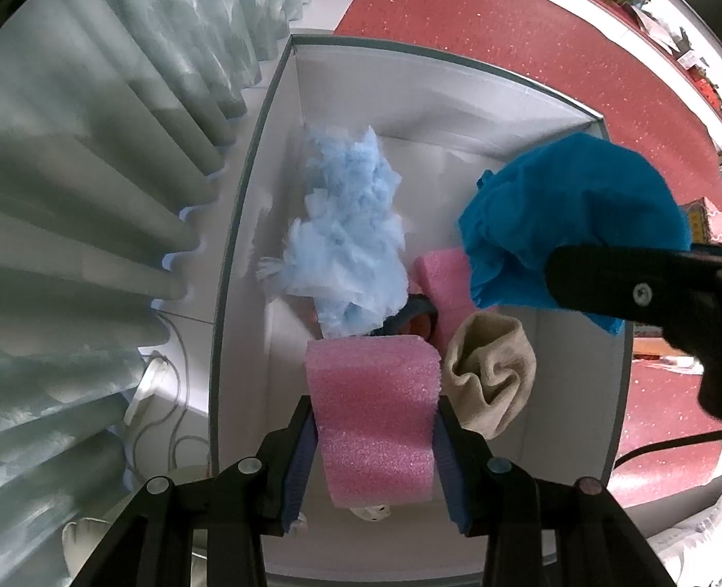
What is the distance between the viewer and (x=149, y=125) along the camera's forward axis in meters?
0.429

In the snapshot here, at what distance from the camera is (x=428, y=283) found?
196mm

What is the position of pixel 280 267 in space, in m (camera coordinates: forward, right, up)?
(0.138, -0.035, 0.012)

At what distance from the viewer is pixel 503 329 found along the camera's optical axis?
0.156 m

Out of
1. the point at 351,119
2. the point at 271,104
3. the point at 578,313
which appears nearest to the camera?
the point at 271,104

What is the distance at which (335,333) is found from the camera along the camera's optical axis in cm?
15.4

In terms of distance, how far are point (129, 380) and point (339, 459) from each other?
77.8 centimetres

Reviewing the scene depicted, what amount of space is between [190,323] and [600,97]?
0.945 metres

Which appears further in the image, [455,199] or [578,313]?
[455,199]

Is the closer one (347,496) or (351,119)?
(347,496)

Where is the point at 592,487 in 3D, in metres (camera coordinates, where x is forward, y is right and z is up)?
(0.054, 0.059, -0.048)

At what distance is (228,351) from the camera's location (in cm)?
12.3

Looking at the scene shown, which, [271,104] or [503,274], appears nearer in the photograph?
[503,274]

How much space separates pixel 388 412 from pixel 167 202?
2.568 ft

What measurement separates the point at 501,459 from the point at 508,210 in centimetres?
7.1

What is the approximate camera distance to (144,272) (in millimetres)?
571

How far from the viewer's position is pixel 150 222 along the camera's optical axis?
54.3 cm

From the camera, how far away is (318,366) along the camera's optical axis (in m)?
0.097

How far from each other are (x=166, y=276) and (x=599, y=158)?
80.2cm

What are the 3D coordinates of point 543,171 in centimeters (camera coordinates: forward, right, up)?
(7.6, 5.2, 3.7)

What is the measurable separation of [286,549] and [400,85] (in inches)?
10.90

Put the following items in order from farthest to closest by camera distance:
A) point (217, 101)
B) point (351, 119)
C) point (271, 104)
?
1. point (217, 101)
2. point (351, 119)
3. point (271, 104)

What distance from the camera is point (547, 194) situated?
7.6cm
